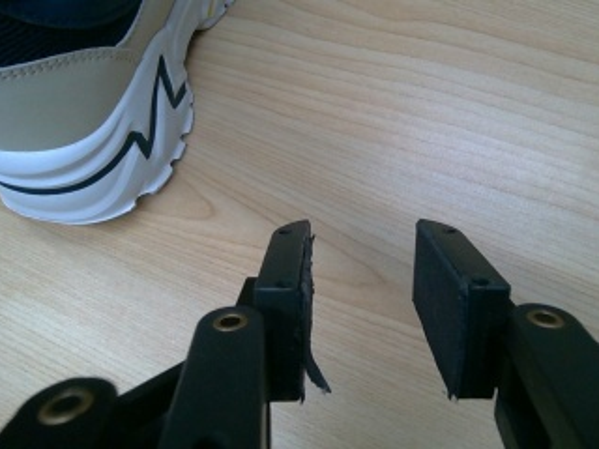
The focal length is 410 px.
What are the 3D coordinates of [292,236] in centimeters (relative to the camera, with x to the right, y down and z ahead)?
(-0.1, 0.3, 10.0)

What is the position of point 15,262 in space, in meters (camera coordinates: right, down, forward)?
(-0.126, 0.017, 0.191)

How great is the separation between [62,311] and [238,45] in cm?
14.7

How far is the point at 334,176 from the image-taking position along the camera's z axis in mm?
180

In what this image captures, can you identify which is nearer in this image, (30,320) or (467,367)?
(467,367)

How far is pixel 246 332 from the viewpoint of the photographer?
6.9 cm

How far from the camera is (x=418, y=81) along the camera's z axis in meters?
0.19

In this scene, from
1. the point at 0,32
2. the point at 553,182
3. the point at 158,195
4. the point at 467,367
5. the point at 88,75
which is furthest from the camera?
the point at 158,195

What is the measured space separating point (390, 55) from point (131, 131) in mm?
121

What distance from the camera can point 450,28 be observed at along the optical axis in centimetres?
19.2

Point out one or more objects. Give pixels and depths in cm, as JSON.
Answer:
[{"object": "matching sneaker", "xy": [75, 120], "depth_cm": 14.8}]

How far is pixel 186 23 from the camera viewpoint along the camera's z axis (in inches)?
7.45

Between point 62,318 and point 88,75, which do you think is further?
point 62,318

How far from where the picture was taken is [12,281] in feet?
0.62

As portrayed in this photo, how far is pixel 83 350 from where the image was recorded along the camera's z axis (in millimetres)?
176

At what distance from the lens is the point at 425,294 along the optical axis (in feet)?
0.32

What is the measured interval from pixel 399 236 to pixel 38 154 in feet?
0.46

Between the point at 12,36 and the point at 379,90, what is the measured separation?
136 millimetres
